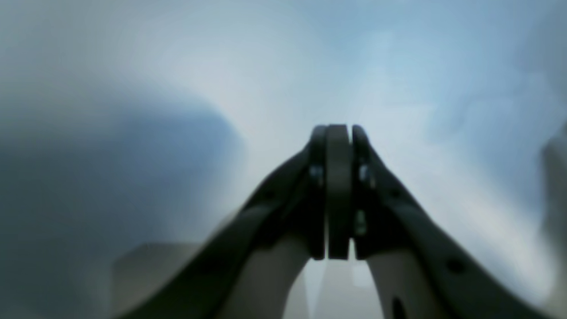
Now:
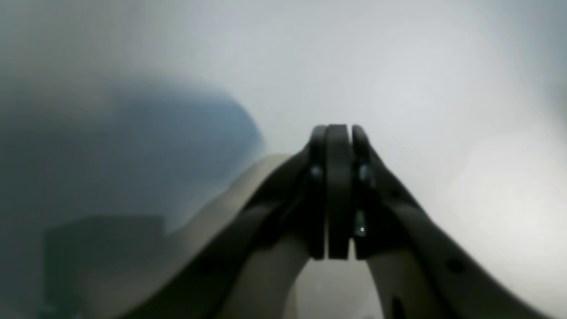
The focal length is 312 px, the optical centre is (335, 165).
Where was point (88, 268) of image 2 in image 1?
out of view
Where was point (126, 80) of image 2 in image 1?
[0, 225]
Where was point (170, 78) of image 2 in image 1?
[38, 217]
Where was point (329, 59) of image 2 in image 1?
[181, 175]
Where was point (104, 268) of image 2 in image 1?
out of view
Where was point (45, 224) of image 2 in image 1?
out of view
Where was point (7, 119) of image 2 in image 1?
out of view
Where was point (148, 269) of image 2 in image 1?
out of view
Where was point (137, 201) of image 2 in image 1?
out of view
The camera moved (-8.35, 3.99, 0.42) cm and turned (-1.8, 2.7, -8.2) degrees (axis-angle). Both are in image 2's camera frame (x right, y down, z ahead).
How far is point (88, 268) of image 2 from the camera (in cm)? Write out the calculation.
Match in image 1: out of view, so can't triangulate
Depth ≈ 14.3 cm
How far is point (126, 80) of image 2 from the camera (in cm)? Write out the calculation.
Match in image 1: (0, 225)
Lens distortion: too large to triangulate
Depth ≈ 14.4 cm
